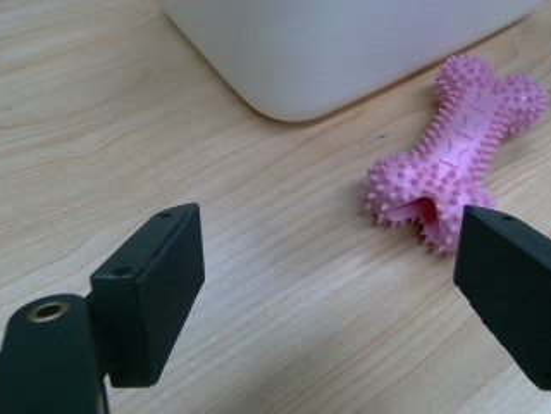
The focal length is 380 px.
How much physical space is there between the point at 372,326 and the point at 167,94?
0.552 feet

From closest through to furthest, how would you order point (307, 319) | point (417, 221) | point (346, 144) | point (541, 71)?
point (307, 319)
point (417, 221)
point (346, 144)
point (541, 71)

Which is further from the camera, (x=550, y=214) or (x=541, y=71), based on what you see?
(x=541, y=71)

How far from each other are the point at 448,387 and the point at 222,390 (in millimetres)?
85

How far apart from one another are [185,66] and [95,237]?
12.0 centimetres

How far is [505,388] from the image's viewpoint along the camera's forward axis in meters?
0.137

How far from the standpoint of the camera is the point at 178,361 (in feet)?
0.475

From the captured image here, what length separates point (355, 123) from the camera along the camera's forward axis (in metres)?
0.210

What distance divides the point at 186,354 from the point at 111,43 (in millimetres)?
202

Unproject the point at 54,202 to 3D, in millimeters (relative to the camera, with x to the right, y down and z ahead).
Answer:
(-104, -2, 181)

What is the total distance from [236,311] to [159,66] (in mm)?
160

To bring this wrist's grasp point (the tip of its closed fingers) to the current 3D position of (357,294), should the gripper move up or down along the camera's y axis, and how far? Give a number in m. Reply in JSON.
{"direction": "down", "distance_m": 0.029}

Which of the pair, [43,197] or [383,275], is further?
[43,197]

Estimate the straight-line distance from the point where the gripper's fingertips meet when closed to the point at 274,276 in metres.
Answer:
0.057

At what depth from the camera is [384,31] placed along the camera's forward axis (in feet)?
0.583

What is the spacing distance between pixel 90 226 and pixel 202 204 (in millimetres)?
51

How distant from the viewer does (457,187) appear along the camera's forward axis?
0.152 metres

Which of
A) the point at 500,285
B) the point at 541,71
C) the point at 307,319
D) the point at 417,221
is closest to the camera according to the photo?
the point at 500,285

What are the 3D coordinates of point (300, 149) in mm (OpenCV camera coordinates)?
(14, -31, 199)

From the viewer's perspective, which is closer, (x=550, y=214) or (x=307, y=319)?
(x=307, y=319)

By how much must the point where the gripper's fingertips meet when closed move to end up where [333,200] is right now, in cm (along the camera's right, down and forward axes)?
(1.3, -1.1, 6.9)

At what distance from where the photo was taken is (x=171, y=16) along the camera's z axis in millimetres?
227

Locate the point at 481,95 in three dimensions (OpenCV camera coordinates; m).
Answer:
(0.103, -0.056, 0.181)

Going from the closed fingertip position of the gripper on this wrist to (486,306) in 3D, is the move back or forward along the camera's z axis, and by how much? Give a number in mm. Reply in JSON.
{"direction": "back", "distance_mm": 30}

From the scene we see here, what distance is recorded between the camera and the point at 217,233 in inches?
6.81

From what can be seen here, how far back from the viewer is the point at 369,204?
165 millimetres

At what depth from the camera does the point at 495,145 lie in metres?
0.169
